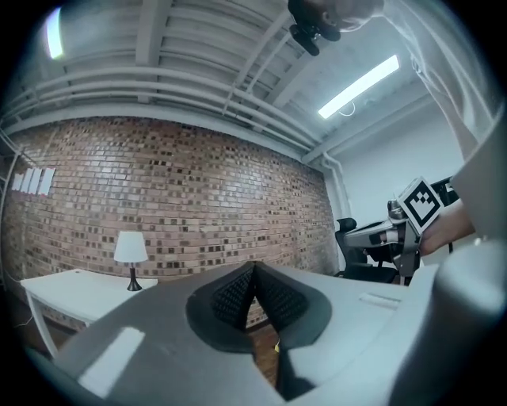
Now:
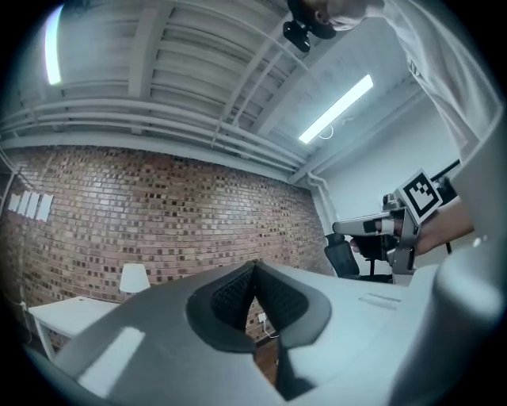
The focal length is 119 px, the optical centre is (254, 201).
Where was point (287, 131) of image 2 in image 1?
[304, 105]
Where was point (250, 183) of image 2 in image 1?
[262, 157]
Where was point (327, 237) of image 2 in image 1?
[339, 221]
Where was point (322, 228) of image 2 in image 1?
[332, 214]
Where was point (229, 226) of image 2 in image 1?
[237, 199]
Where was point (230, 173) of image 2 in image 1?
[241, 144]
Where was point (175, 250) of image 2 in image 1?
[178, 220]
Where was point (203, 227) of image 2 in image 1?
[210, 198]
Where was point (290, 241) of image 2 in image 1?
[299, 222]
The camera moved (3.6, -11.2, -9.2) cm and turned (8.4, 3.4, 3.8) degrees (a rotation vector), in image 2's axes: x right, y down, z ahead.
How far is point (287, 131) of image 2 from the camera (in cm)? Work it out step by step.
In image 1: (304, 105)
Lens distortion: too large to triangulate
Estimated depth ≈ 194.0 cm
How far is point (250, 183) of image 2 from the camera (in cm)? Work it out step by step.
In image 1: (262, 157)
Lens distortion: small
Without the rotation = (262, 157) rotated by (-8.4, -3.4, -3.8) degrees = (252, 176)
Disparity in y = 176 - 183 = -7 px, too small to triangulate
Estimated depth ≈ 184.9 cm
